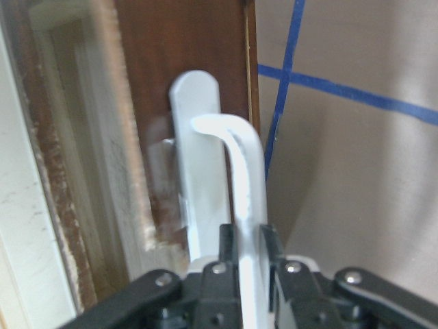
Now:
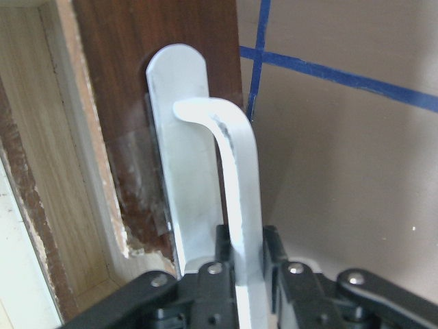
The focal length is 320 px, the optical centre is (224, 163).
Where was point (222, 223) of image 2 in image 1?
moved
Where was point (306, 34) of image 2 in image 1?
[337, 57]
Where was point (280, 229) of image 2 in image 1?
[300, 248]
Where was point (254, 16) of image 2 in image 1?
[283, 37]
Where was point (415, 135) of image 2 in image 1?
out of view
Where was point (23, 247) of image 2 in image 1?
[55, 266]
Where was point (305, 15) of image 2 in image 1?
[336, 38]
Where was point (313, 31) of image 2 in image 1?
[344, 54]
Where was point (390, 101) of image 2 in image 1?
[422, 124]
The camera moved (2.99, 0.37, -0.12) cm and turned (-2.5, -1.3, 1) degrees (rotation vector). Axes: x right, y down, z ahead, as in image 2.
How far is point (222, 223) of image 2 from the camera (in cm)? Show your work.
Match in image 1: it moved, so can't triangulate
Estimated depth ≈ 14.9 cm
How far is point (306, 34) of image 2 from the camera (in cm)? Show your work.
Match in image 1: (337, 57)
Lens distortion: small
Without the rotation = (337, 57) rotated by (2.5, 1.3, -1) degrees = (345, 38)
Parallax in x = 345 - 306 = 39 px
Pixels from centre = 345 - 224 = 121 px
Depth = (focal length × move right - pixels from centre × move ahead) / parallax = (320 × 2.99 - 121 × (-0.12)) / 39 = (956.8 - (-14.52)) / 39 = 971.32 / 39 = 24.9 cm
